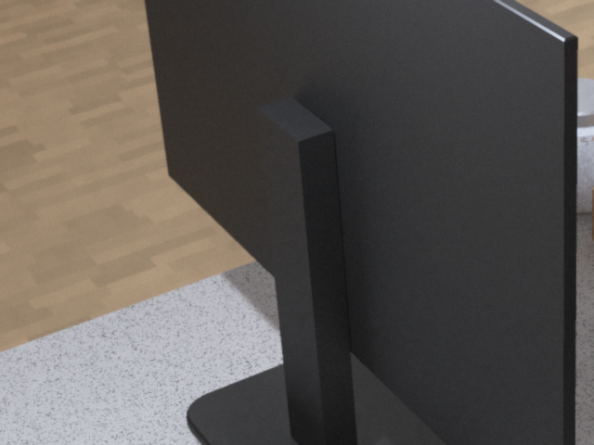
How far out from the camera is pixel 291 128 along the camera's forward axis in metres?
1.09

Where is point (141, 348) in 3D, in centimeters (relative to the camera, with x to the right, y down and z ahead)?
(-12.3, 10.0, 138.4)

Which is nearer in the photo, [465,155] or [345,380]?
[465,155]

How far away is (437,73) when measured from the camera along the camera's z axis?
37.14 inches

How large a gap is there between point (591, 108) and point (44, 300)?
1.72 m

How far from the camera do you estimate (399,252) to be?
41.70 inches

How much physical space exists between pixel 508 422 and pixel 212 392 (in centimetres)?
36.1

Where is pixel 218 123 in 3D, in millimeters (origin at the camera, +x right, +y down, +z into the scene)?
(-57, -72, 1263)

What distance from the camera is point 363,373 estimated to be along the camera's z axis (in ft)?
4.32

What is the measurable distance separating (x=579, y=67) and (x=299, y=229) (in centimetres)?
255.5

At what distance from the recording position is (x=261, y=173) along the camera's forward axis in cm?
122.0

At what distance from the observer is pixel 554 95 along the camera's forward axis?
0.84 m

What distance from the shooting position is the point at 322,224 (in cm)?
111.4

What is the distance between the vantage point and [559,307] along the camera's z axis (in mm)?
907

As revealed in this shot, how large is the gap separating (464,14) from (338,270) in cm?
28.4

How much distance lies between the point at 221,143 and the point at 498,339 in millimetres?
359

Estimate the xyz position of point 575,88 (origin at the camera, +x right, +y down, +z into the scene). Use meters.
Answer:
(0.134, -0.065, 0.839)

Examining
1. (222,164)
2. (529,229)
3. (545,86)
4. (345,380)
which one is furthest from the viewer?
(222,164)

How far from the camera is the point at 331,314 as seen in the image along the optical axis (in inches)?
45.36

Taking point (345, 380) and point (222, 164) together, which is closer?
point (345, 380)

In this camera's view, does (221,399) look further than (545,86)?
Yes

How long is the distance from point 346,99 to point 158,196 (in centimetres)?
224.2

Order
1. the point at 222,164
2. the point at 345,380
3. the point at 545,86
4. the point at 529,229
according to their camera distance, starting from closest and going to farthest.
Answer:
the point at 545,86 < the point at 529,229 < the point at 345,380 < the point at 222,164
